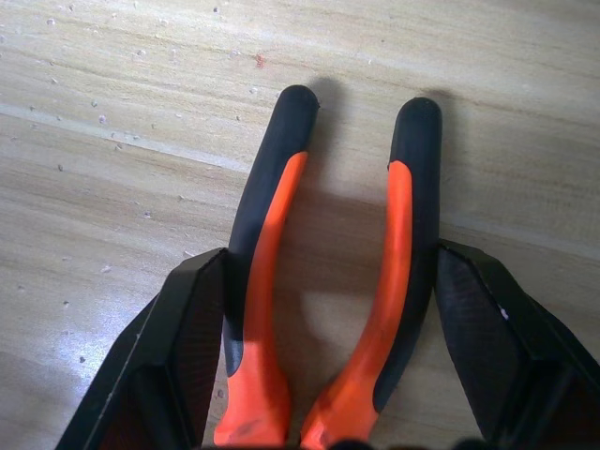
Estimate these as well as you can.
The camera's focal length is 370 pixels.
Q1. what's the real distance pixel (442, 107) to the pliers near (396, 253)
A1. Around 4.9 centimeters.

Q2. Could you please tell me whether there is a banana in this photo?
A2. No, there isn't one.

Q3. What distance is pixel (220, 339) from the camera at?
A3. The camera is 9.3 centimeters from pixel (220, 339).

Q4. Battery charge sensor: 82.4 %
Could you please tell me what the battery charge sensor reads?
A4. The battery charge sensor reads 82.4 %.

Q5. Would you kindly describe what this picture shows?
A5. The picture shows the orange and black handles of what looks like a pair of pliers on a light wooden surface, with dark gripper fingers on either side.

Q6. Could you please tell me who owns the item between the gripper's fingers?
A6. Sorry, the photo can't show that.

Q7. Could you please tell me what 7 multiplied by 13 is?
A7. 7 multiplied by 13 is 91.

